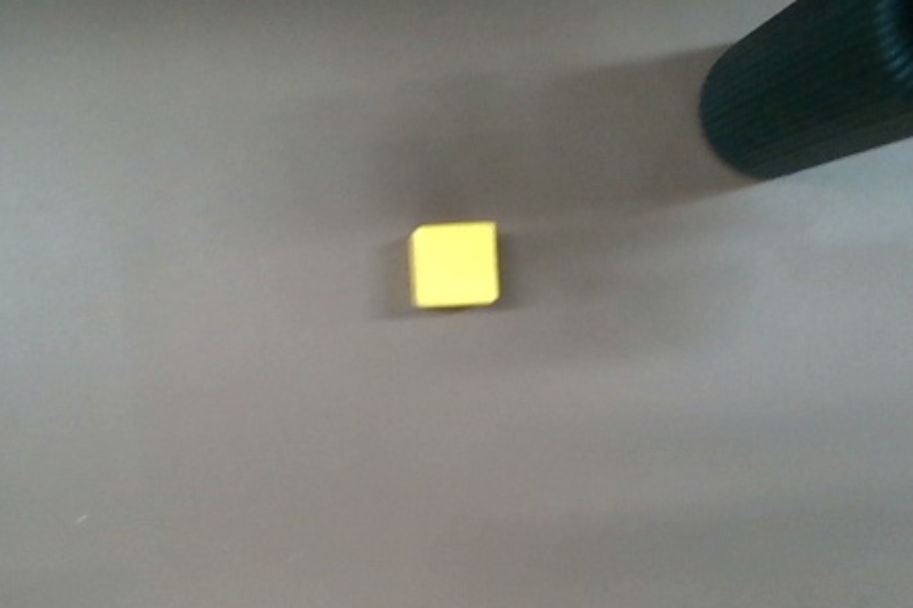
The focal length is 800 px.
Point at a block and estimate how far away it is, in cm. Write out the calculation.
Location: (452, 266)
Opposite edges: (408, 268), (498, 263)
Apparent size = √((498 - 408)² + (268 - 263)²) = 90 px
Real size ≈ 5.7 cm
Distance from the camera = focal length × real size / apparent size = 800 × 5.7 / 90 = 50.7 cm
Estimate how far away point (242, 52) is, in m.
0.533
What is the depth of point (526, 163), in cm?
54.4
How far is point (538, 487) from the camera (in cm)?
57.0
